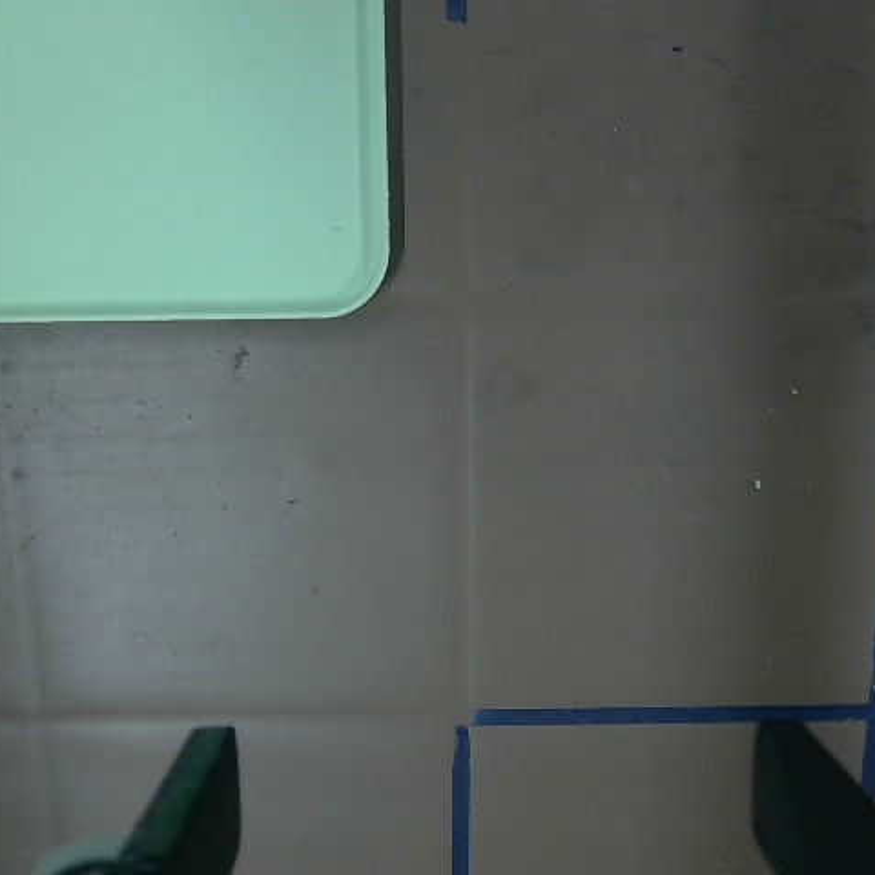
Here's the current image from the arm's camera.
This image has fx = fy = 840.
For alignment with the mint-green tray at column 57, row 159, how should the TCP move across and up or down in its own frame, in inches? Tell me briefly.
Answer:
The gripper should go 7.9 in left and 6.8 in up.
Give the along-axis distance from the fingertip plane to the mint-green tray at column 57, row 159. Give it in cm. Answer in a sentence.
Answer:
In the pointing direction, the distance still to close between the jaws and the mint-green tray at column 57, row 159 is 28.1 cm.
